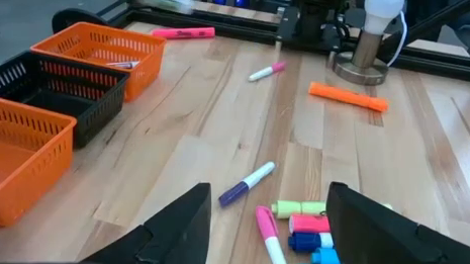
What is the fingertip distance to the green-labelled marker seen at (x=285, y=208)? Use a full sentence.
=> The distance from the fingertips to the green-labelled marker seen at (x=285, y=208) is 22.7 cm.
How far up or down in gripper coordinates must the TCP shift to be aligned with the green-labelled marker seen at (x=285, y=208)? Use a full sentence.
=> In the gripper's frame, the vertical correction needed to align with the green-labelled marker seen at (x=285, y=208) is 11.9 cm down.
